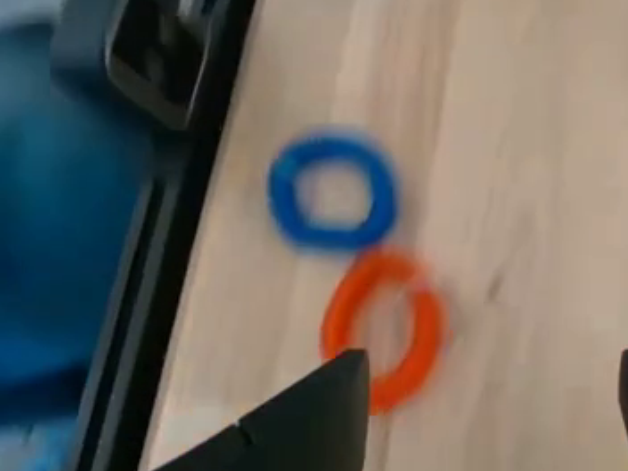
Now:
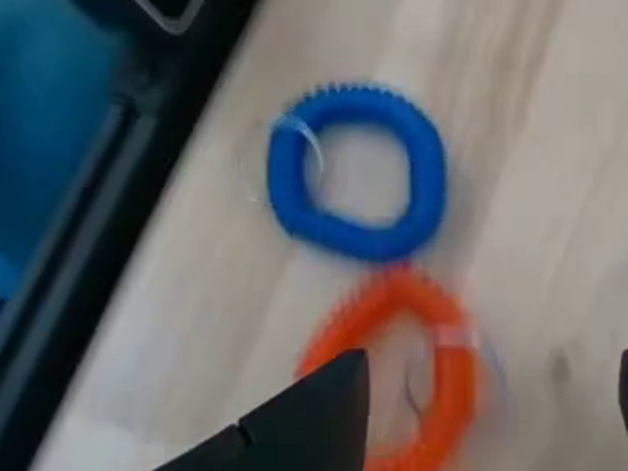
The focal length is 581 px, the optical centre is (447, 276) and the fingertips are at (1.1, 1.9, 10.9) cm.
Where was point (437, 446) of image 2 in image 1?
[423, 362]
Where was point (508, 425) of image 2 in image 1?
[467, 337]
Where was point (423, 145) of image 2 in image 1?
[373, 165]
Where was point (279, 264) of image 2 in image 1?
[291, 264]
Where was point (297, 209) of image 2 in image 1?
[295, 225]
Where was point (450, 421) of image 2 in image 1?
[428, 343]
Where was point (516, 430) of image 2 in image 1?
[472, 341]
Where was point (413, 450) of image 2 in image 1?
[407, 364]
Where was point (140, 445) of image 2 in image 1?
[221, 413]
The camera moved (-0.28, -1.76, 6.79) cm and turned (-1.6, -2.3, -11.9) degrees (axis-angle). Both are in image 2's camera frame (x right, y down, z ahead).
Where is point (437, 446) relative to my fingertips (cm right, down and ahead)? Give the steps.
In image 1: (423, 362)
Lens distortion: small
Corrected for the turn = (423, 362) rotated by (1.6, 2.3, 11.9) degrees = (431, 341)
Parallax in y = 341 - 446 = -105 px
Pixels from centre = 341 - 276 = 65 px
Depth = (focal length * move down - pixels from centre * move ahead) / parallax = (581 * (-1.76) - 65 * 6.79) / (-105) = (-1022.56 - 441.35) / (-105) = -1463.91 / (-105) = 13.9 cm
Right of the camera = (x - centre x) * depth / focal length = (437 - 447) * 13.9 / 581 = -0.2 cm
Down from the camera = (y - centre y) * depth / focal length = (446 - 276) * 13.9 / 581 = 4.1 cm
From the fingertips = (right, down, depth) - fingertips = (-0.2, 4.1, 13.9) - (1.1, 1.9, 10.9) = (-1.3, 2.2, 3.0) cm
Between the fingers? no
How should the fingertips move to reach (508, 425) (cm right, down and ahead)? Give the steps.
In image 1: (467, 337)
Lens distortion: small
Corrected for the turn = (467, 337) rotated by (1.6, 2.3, 11.9) degrees = (479, 326)
Parallax in y = 326 - 425 = -99 px
Pixels from centre = 326 - 276 = 50 px
Depth = (focal length * move down - pixels from centre * move ahead) / parallax = (581 * (-1.76) - 50 * 6.79) / (-99) = (-1022.56 - 339.5) / (-99) = -1362.06 / (-99) = 13.8 cm
Right of the camera = (x - centre x) * depth / focal length = (508 - 447) * 13.8 / 581 = 1.4 cm
Down from the camera = (y - centre y) * depth / focal length = (425 - 276) * 13.8 / 581 = 3.5 cm
From the fingertips = (right, down, depth) - fingertips = (1.4, 3.5, 13.8) - (1.1, 1.9, 10.9) = (0.3, 1.6, 2.9) cm
Between the fingers? no
